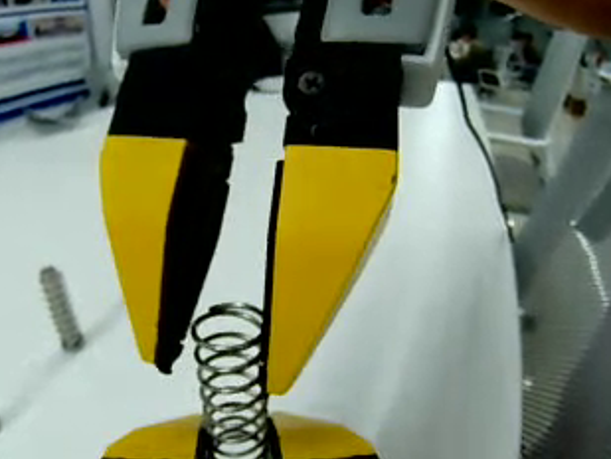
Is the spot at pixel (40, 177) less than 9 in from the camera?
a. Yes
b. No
b
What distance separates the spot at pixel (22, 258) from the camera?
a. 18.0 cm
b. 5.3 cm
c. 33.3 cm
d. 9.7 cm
c
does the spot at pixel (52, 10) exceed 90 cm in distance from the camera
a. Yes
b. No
a
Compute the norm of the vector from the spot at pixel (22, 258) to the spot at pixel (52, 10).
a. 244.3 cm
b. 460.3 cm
a
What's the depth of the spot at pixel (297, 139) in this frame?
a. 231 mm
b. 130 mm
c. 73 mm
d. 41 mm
c
